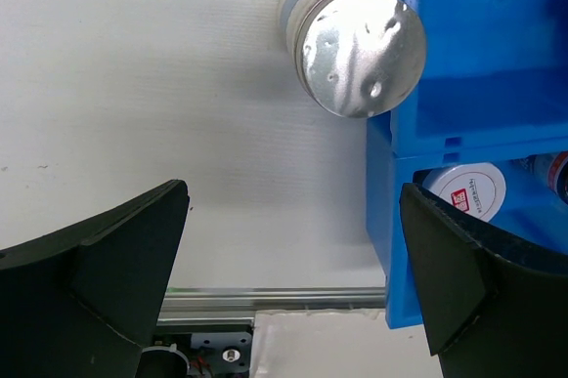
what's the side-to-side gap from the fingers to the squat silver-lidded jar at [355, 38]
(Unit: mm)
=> 26 millimetres right
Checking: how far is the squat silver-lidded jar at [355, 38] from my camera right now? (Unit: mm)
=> 163 millimetres
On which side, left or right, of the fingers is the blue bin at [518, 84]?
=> Right
